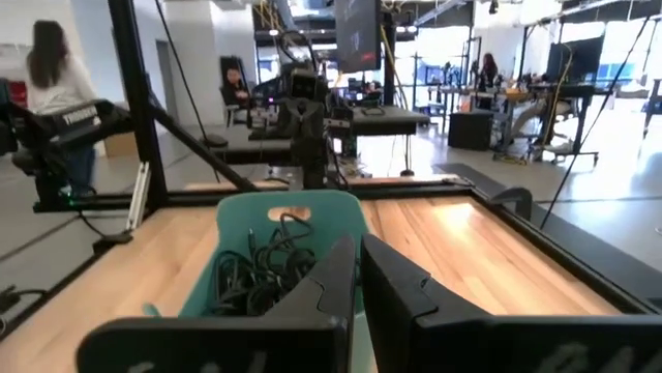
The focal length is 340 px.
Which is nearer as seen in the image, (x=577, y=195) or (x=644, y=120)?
(x=577, y=195)

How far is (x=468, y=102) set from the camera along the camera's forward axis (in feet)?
17.475

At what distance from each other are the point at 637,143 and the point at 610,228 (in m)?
3.151

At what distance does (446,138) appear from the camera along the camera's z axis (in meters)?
5.571

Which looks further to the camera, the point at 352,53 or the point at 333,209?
the point at 352,53

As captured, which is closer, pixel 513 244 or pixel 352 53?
pixel 513 244

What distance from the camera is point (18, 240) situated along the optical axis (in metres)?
2.376

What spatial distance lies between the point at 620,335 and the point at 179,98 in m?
6.157

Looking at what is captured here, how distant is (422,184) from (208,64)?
17.387 ft

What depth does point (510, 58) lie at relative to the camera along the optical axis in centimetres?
510.1

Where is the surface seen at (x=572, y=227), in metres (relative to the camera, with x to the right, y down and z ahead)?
(1.811, 0.288, 2.484)

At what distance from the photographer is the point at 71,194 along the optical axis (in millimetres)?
782

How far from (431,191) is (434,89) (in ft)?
16.447

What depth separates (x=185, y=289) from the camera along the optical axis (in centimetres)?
46.7

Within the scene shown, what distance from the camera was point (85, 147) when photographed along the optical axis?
780mm

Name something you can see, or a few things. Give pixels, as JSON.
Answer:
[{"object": "person", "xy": [57, 93]}]

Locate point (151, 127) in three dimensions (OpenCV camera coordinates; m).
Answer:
(-0.379, -0.129, 0.716)

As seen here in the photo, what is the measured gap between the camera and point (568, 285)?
17.83 inches
